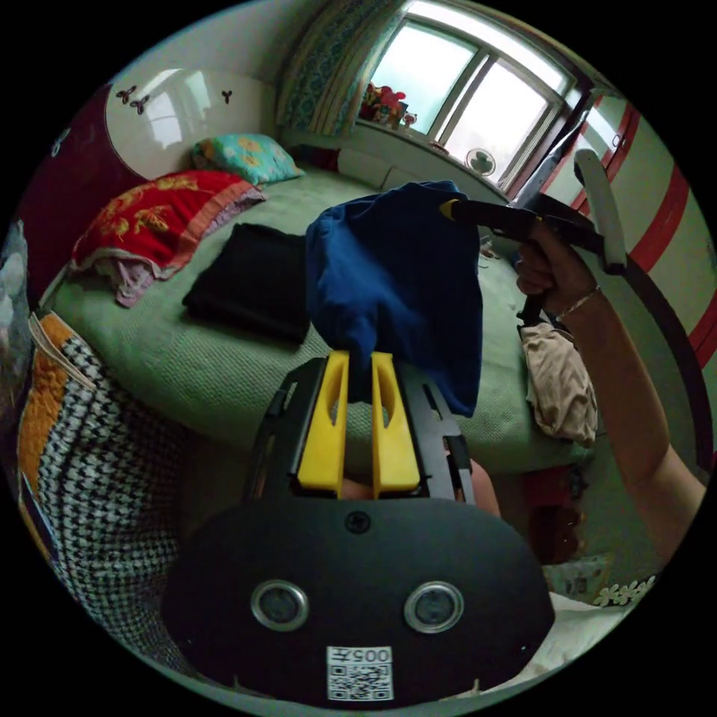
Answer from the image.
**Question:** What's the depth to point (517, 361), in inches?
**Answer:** About 27.5 in

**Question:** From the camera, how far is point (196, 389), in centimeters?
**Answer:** About 32.7 cm

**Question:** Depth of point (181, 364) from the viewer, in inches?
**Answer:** About 12.7 in

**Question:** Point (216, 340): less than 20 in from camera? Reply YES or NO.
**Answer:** YES

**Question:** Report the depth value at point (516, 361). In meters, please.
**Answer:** About 0.695 m

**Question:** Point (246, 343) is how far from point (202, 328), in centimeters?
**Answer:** About 11.1 cm

